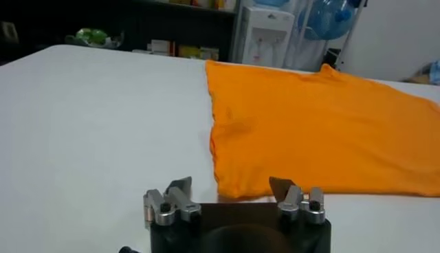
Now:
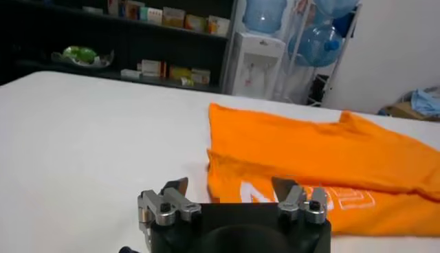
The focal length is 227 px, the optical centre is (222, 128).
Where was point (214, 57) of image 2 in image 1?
[223, 34]
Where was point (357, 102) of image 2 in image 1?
[370, 77]
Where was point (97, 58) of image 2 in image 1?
[109, 39]
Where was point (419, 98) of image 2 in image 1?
[437, 70]
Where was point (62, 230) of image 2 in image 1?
[86, 157]
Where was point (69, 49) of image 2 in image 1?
[81, 31]
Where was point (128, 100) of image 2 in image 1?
[137, 67]
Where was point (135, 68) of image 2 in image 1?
[145, 48]
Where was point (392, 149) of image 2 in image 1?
[390, 107]
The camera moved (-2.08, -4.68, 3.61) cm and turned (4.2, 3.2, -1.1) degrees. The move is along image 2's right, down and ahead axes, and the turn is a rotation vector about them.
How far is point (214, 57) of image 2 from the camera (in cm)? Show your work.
Same point in image 1: (223, 34)
Lens distortion: small
Corrected for the turn = (223, 34) rotated by (-4.2, -3.2, 1.1) degrees = (212, 53)
Parallax in y = 53 − 57 = -4 px, too small to triangulate
Depth by eye ≈ 180.8 cm
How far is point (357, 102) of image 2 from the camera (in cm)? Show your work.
Same point in image 1: (370, 77)
Lens distortion: small
Corrected for the turn = (370, 77) rotated by (-4.2, -3.2, 1.1) degrees = (352, 98)
Parallax in x = 352 − 357 = -5 px, too small to triangulate
Depth by eye ≈ 216.0 cm
